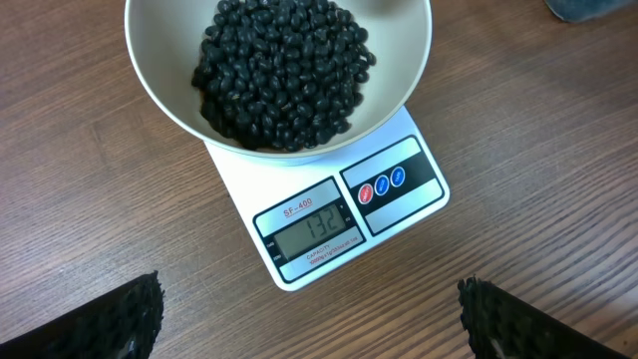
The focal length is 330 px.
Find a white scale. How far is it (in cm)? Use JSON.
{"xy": [324, 207], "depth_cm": 24.3}
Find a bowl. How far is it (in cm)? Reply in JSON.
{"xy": [164, 23], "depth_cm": 20.1}
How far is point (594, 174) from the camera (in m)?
0.284
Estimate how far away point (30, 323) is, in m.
0.234
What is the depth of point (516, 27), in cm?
30.6
